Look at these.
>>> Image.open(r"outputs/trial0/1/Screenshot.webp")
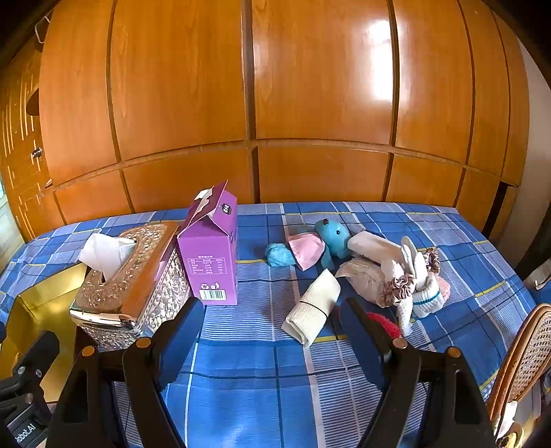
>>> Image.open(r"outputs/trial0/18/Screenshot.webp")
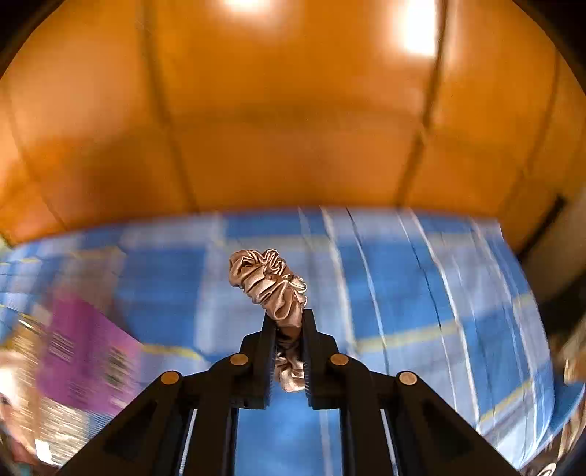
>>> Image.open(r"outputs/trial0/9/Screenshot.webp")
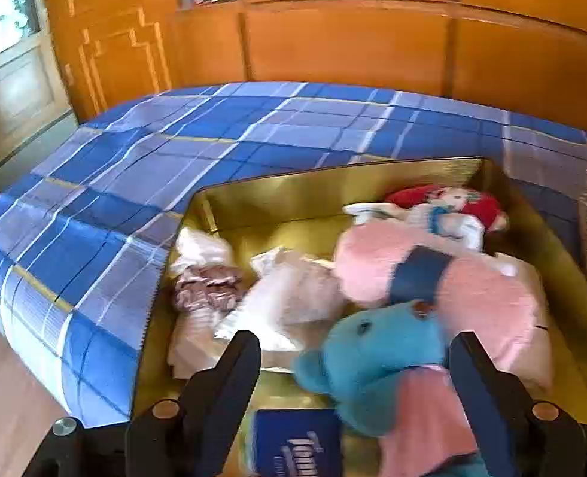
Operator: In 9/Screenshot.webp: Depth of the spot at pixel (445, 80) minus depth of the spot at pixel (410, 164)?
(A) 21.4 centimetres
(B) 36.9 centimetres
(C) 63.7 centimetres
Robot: A
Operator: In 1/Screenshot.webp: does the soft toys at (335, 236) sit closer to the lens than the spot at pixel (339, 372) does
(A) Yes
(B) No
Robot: B
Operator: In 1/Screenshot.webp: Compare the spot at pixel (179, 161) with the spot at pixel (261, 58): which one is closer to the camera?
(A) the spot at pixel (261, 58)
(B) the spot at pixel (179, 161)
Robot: A
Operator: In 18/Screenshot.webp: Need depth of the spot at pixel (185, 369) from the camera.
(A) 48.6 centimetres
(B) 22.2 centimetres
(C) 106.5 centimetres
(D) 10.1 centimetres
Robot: B
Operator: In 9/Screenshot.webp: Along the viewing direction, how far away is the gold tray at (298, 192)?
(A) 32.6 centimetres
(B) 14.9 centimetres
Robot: A
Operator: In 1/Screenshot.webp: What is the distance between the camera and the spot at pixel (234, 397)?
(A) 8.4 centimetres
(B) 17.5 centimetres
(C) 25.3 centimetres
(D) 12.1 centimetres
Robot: B
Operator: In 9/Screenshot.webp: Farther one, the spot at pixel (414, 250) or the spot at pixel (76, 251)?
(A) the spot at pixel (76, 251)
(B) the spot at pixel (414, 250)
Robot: A
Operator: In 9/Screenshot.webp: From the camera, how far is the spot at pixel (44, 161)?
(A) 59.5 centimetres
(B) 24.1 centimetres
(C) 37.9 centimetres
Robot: A
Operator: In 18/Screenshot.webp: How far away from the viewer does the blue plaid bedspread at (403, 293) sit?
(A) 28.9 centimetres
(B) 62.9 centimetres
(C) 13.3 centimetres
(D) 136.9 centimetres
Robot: A
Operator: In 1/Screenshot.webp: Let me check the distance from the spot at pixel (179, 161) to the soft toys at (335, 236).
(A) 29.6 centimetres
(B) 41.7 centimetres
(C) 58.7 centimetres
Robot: B
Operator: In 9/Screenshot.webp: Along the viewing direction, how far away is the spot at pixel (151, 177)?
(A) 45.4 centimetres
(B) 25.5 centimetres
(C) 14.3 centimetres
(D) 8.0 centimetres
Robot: A
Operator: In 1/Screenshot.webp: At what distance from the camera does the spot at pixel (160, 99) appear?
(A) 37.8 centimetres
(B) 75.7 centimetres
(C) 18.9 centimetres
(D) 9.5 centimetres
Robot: A
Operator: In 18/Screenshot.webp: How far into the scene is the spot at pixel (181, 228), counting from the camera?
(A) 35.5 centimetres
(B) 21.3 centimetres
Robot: A
